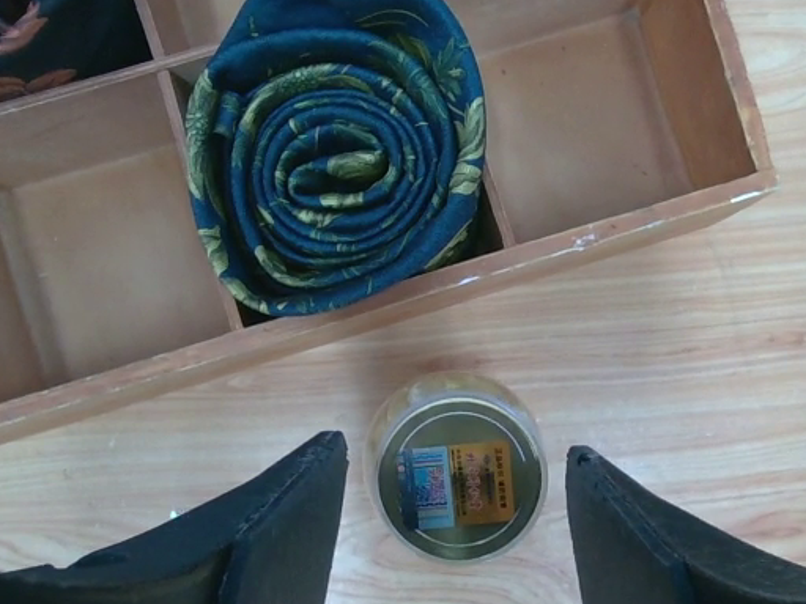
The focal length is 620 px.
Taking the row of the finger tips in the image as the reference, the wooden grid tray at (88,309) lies above it.
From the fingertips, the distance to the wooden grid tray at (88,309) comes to 15.8 centimeters.
